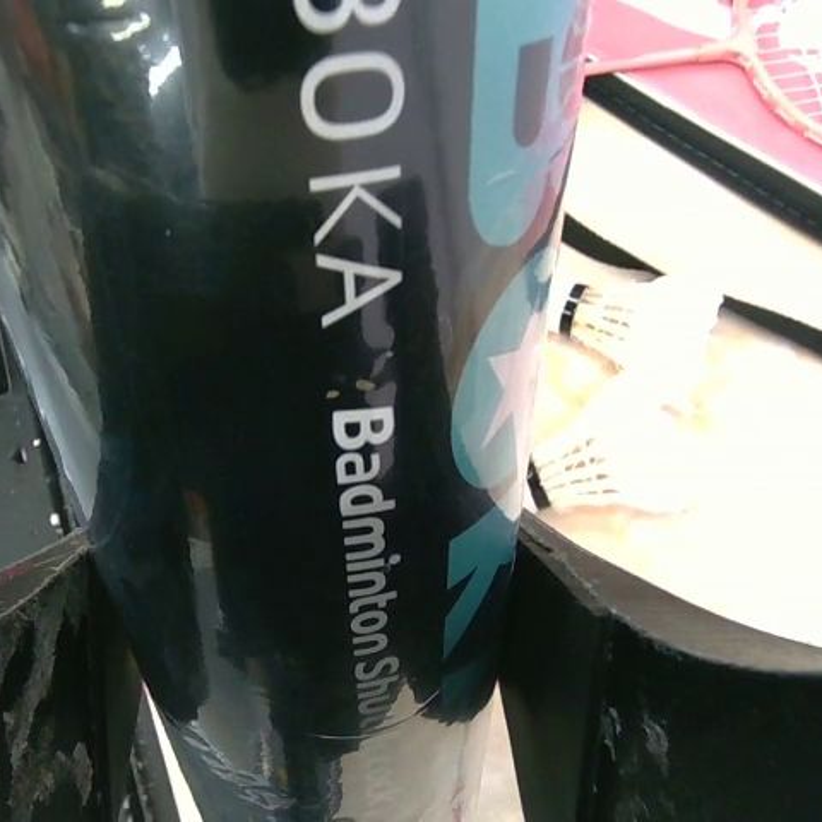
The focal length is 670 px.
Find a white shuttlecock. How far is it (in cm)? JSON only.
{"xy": [625, 452], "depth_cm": 27.9}
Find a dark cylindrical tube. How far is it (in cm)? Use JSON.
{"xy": [264, 223], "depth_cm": 6.1}
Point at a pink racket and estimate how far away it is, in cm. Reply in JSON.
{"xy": [816, 55], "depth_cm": 37.1}
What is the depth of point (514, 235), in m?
0.072
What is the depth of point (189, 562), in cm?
8.5
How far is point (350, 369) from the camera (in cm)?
7.0
